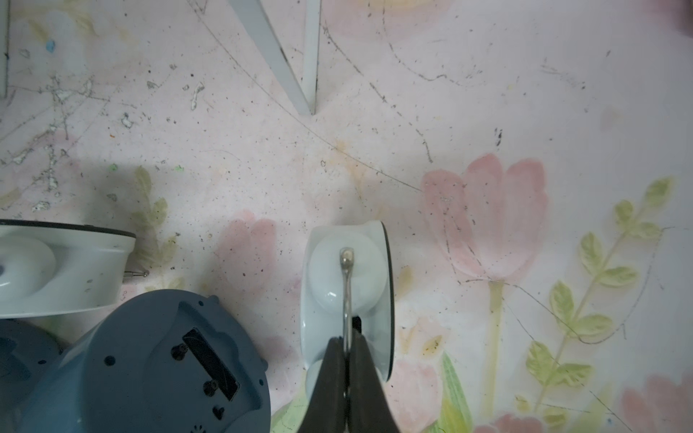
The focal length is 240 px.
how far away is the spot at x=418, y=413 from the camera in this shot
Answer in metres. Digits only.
0.208
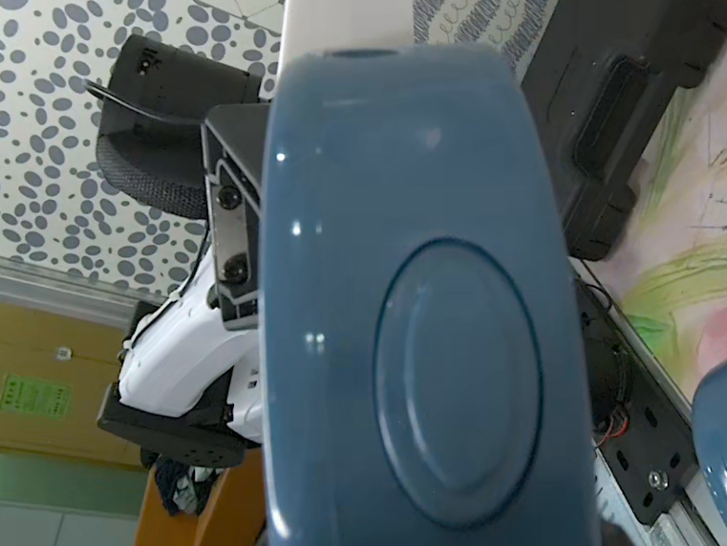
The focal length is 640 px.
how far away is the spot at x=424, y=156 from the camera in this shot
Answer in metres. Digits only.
0.085
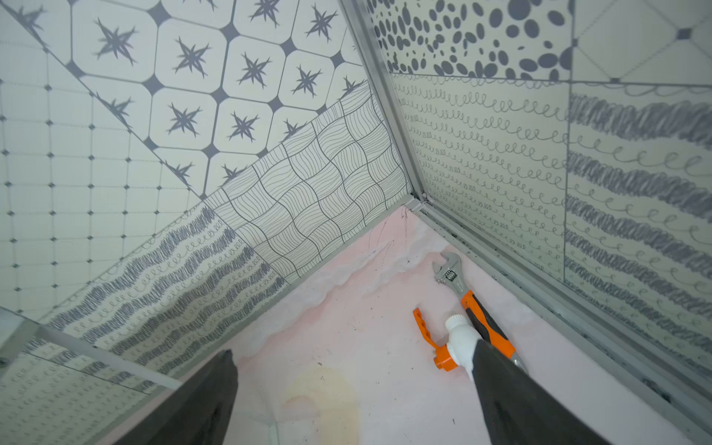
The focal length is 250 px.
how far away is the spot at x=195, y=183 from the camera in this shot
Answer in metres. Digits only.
0.447
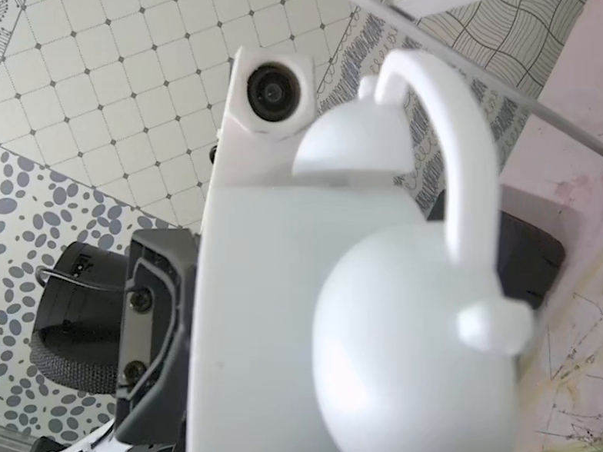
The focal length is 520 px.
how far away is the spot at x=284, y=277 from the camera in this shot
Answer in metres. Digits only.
0.083
